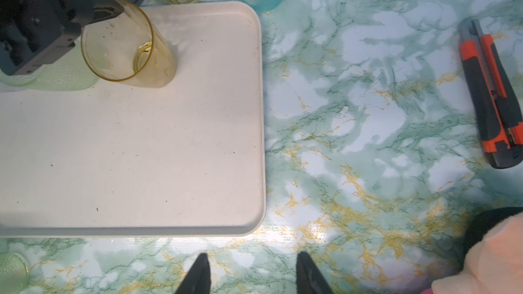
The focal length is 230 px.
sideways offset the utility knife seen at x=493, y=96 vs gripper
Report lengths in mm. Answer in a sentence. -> Taken left-right from the claw, the utility knife seen at x=493, y=96 is located 278 millimeters right.
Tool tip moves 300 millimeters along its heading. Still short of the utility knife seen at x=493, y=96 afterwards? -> No.
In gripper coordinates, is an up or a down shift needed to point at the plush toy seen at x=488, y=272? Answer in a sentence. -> For pointing at the plush toy seen at x=488, y=272, the required vertical shift in the tool frame is down.
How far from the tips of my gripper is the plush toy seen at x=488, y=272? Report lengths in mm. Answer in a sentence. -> The separation between the fingertips and the plush toy seen at x=488, y=272 measures 270 millimeters.
